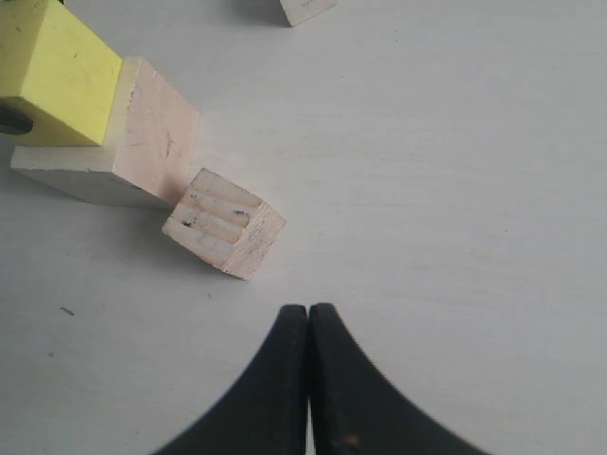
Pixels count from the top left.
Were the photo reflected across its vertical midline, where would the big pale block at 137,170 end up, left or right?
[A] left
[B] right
[B] right
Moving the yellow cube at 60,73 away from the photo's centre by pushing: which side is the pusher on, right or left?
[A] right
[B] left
[A] right
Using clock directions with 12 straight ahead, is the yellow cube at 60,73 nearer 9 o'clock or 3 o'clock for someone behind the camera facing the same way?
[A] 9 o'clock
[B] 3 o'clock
[A] 9 o'clock
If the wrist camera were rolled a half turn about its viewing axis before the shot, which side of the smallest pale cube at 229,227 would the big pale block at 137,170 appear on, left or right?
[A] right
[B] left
[A] right
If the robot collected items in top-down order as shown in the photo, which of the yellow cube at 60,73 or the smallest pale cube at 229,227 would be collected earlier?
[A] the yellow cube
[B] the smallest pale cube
[A] the yellow cube
